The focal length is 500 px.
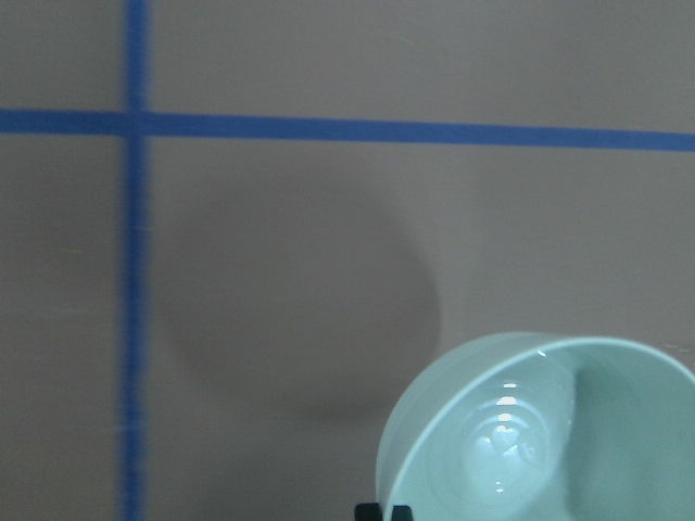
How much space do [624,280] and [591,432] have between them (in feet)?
0.38

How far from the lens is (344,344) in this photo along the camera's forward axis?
255mm

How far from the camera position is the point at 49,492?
0.761 feet

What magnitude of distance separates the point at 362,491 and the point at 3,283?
0.652ft

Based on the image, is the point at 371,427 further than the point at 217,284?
Yes

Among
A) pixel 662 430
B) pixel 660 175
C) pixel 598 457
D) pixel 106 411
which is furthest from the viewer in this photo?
pixel 660 175

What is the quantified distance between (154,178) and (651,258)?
0.890 feet

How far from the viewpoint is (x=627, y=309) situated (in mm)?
291

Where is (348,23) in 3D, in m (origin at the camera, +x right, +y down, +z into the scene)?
(0.000, -0.111, 0.234)

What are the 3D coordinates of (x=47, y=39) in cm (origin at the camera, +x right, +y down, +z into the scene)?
(-12.4, -9.2, 20.7)

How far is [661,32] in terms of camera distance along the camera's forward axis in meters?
0.27

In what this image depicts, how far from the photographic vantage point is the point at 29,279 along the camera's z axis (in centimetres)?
21.8

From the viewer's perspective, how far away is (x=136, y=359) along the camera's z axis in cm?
23.3

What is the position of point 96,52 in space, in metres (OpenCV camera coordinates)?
(-0.106, -0.089, 0.212)

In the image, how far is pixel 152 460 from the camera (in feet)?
0.79

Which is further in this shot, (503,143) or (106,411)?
(503,143)

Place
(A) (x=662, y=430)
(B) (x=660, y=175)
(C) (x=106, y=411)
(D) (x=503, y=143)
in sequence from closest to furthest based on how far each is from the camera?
(A) (x=662, y=430), (C) (x=106, y=411), (D) (x=503, y=143), (B) (x=660, y=175)

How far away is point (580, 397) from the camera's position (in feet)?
0.70

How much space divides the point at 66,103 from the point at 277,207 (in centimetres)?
9.8

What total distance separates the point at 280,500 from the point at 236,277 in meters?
0.12

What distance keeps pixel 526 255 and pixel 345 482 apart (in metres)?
0.15

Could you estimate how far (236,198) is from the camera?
0.766ft

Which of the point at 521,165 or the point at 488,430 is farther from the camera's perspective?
the point at 521,165
